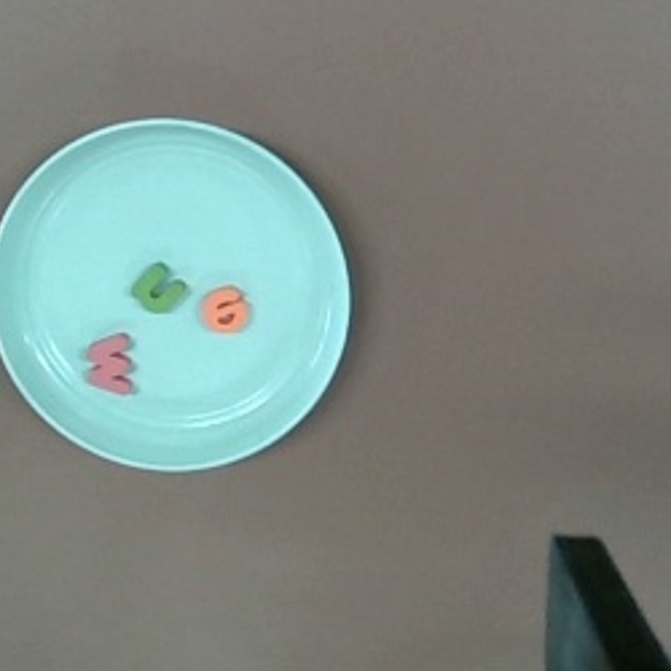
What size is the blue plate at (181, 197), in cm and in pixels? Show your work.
Real size: about 19.9 cm
Edge pixels: (41, 167), (297, 423)
Size in the image = sqrt((297 - 41)^2 + (423 - 167)^2) = 362 px
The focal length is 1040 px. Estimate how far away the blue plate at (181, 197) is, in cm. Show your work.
Distance from the camera = focal length * real size / size in the image = 1040 * 19.9 / 362 = 57.2 cm
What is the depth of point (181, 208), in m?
0.579
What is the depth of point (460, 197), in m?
0.577
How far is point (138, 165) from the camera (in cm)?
57.3
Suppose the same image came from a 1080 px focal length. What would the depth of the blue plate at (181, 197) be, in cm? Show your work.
Distance from the camera = focal length * real size / size in the image = 1080 * 19.9 / 362 = 59.4 cm
